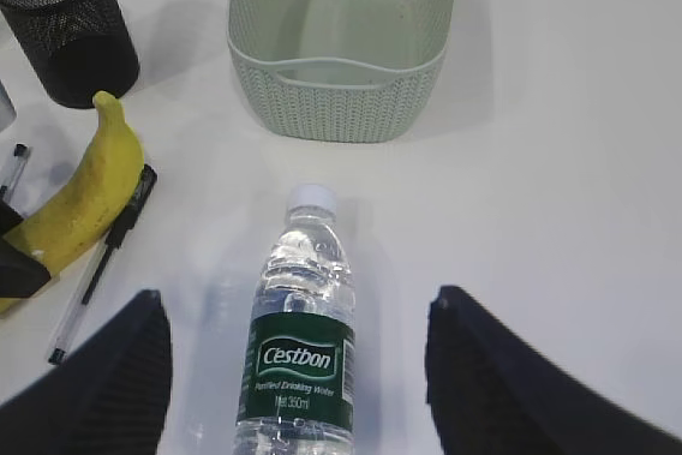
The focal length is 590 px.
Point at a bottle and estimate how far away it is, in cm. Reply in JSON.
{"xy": [293, 444], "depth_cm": 28.3}
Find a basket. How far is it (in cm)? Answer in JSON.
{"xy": [341, 5], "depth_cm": 53.6}
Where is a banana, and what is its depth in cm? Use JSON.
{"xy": [79, 213], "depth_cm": 38.0}
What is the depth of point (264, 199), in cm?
42.4
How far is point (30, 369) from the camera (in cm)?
36.3
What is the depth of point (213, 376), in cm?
35.5
